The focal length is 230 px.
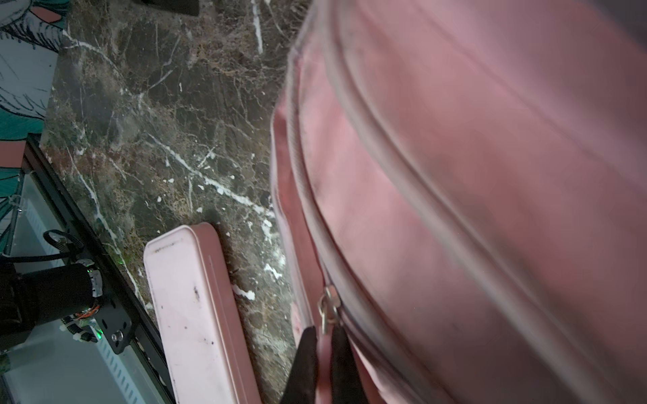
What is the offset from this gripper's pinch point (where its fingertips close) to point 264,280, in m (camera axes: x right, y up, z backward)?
(-0.052, -0.012, -0.120)

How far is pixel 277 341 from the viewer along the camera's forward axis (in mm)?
211

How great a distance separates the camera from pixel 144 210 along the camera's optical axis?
0.285 m

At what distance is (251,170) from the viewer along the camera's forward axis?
0.213 metres

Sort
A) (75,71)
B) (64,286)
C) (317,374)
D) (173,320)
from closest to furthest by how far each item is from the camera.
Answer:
(317,374)
(173,320)
(64,286)
(75,71)

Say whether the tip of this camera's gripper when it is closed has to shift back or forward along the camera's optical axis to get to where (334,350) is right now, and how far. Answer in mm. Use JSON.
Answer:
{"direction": "back", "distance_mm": 20}

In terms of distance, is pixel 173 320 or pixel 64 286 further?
pixel 64 286

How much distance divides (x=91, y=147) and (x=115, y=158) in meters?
0.064

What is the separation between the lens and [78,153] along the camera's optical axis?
0.346m

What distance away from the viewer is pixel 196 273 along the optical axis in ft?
0.679

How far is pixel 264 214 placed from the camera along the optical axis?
8.27 inches

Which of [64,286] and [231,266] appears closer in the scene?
[231,266]

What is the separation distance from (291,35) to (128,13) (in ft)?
0.815

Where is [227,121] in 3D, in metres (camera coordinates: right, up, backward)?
(-0.091, 0.080, -0.223)

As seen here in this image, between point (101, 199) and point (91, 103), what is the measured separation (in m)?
0.129

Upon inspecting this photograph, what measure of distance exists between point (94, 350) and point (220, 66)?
1.448 ft

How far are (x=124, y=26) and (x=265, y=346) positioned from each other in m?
0.394

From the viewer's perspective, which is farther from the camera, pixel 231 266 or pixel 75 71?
pixel 75 71

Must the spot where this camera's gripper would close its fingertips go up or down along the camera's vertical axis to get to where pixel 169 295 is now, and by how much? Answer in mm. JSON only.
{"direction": "down", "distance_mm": 29}

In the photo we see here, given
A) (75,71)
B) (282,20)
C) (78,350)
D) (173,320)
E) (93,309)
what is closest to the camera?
(282,20)

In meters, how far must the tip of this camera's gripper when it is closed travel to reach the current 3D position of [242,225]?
0.152

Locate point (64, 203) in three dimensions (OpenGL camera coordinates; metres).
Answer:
(-0.426, 0.010, -0.375)

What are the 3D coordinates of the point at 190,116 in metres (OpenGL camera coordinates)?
(-0.140, 0.093, -0.243)

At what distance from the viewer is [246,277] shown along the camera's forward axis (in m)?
0.222

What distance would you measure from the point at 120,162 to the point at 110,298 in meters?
0.174

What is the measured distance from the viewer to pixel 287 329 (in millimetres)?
206

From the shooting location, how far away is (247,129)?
0.213m
